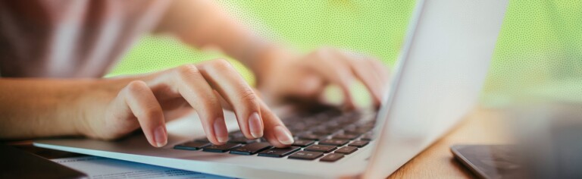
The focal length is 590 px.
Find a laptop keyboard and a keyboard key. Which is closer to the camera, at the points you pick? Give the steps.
Laptop keyboard: at (307, 137), depth: about 37.4 cm
Keyboard key: at (279, 152), depth: about 31.7 cm
Depths: 31.7 < 37.4
Closer: keyboard key
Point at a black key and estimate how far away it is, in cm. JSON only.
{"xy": [251, 149], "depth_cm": 32.7}
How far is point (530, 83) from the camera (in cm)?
26.2
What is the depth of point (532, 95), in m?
0.258
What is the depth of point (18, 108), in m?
0.438
